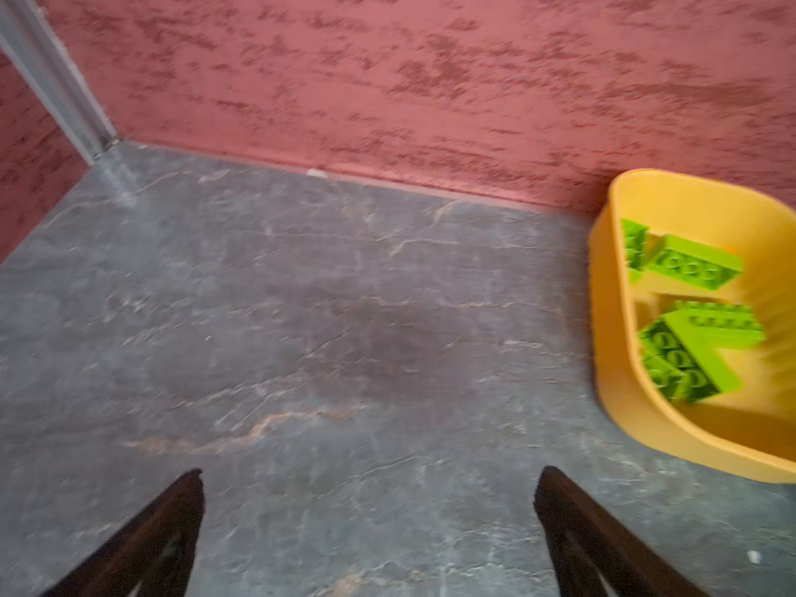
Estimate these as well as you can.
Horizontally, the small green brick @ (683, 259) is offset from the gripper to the right.
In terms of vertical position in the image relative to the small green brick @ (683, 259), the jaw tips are further down.
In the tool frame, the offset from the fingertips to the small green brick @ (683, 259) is 12.0 inches to the right, 1.1 inches down and 9.4 inches forward.
